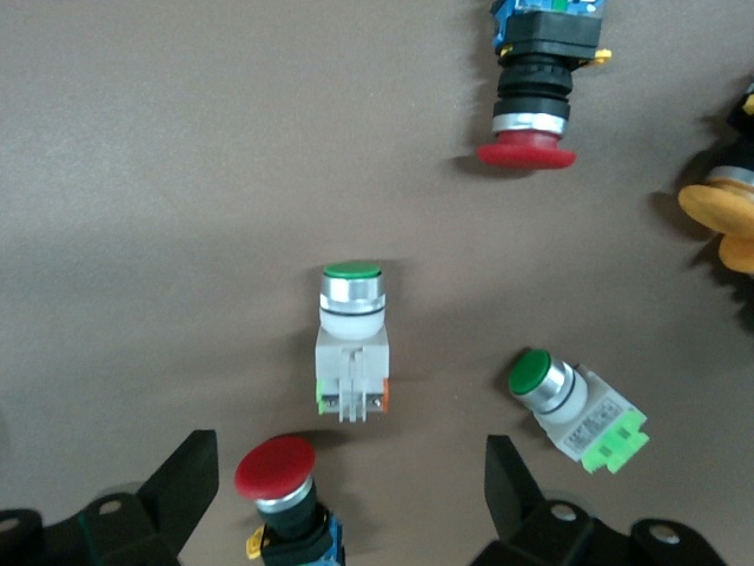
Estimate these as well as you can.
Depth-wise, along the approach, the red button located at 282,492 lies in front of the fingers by 3.5 centimeters.
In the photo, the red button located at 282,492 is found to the left of the gripper.
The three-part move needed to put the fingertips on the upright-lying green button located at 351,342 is 0.2 centimeters to the left, 3.8 centimeters up and 2.6 centimeters forward.
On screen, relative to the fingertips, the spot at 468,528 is lower.
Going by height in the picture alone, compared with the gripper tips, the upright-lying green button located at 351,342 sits higher.
